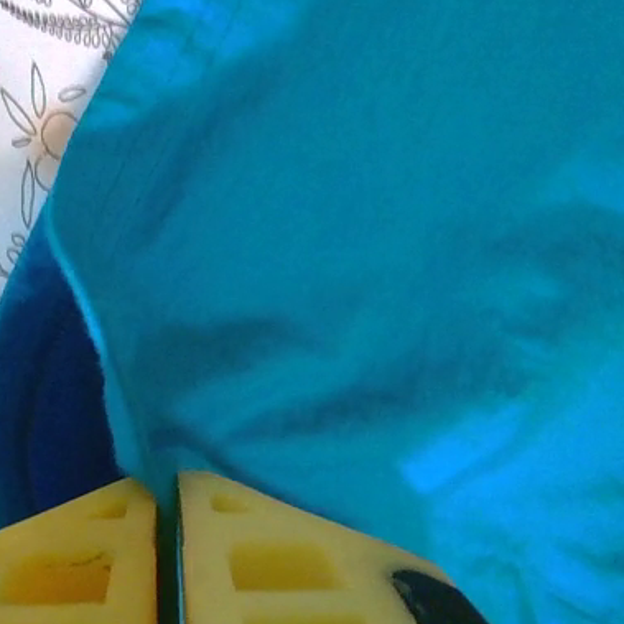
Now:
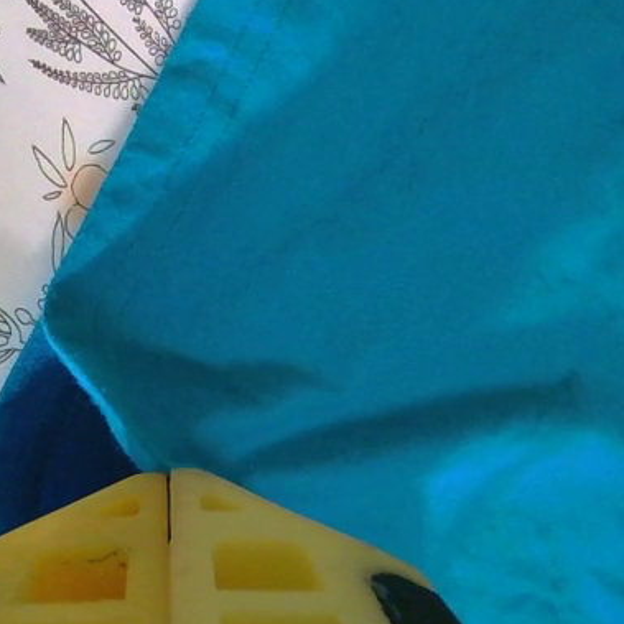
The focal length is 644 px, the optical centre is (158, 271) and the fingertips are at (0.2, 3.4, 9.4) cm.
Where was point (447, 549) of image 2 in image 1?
[426, 522]
